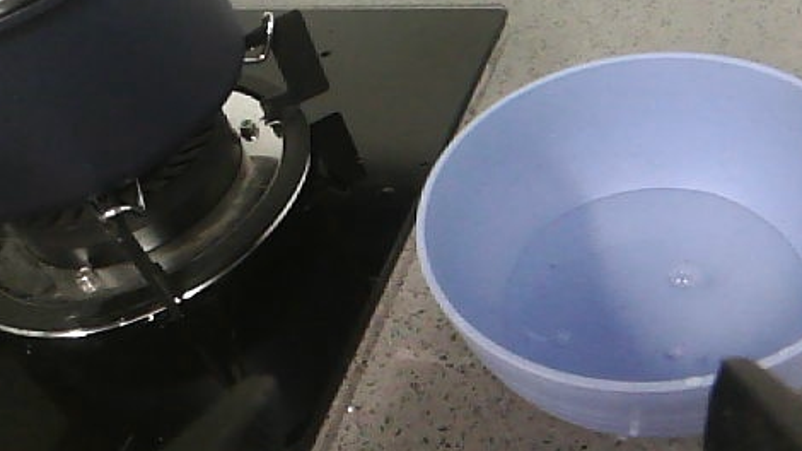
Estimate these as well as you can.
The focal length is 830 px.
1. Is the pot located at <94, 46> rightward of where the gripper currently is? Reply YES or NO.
NO
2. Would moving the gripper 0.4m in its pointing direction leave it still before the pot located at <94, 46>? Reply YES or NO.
NO
